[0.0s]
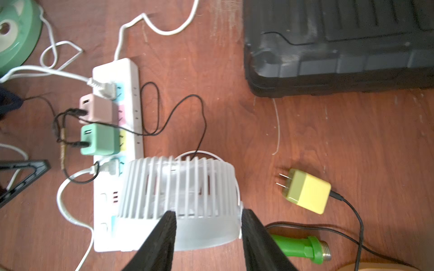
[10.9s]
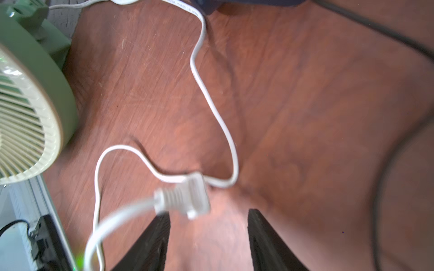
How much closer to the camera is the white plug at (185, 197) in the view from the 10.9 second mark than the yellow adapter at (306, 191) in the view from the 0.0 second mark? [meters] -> 0.074 m
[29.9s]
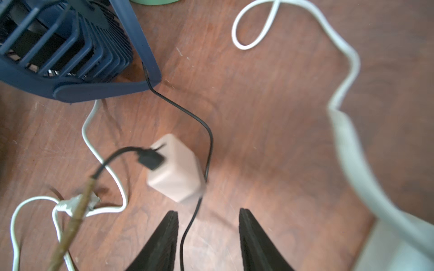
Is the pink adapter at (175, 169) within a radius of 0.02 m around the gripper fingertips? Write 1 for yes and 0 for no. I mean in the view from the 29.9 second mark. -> 0
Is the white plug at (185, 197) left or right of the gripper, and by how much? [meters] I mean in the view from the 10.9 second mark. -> 0.020 m left
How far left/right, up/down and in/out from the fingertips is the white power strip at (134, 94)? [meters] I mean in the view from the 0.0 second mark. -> 0.138 m left, 0.027 m up and 0.207 m forward
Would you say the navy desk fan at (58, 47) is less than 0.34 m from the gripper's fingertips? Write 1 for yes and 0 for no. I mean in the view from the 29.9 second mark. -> 1
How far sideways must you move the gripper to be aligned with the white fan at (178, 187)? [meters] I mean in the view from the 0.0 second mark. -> 0.030 m left
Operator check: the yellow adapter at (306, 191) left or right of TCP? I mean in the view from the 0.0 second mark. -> right
